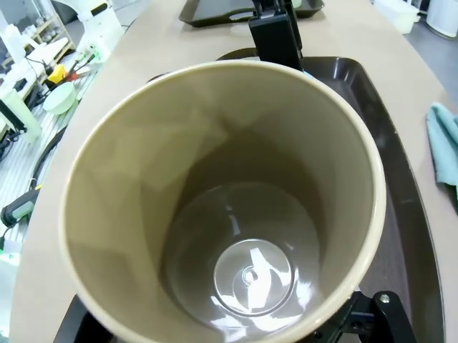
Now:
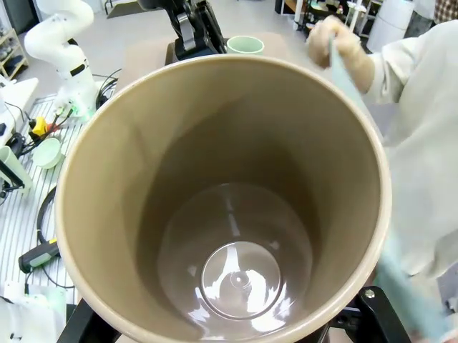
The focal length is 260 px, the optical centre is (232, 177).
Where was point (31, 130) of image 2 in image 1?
[46, 77]
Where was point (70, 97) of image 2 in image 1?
[92, 41]
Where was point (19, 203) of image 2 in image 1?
[24, 153]
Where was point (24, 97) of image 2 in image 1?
[51, 55]
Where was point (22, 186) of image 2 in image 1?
[23, 129]
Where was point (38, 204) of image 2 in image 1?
[41, 151]
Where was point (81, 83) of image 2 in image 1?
[103, 25]
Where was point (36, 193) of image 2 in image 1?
[43, 140]
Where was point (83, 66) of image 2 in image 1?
[105, 5]
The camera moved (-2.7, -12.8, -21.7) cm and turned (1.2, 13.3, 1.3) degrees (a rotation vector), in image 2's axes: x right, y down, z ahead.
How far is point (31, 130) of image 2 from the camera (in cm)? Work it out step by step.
Same point in image 1: (46, 77)
Lens distortion: too large to triangulate
Depth by eye ≈ 70.9 cm
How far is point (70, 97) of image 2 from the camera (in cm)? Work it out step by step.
Same point in image 1: (92, 41)
Lens distortion: too large to triangulate
Depth by eye ≈ 77.3 cm
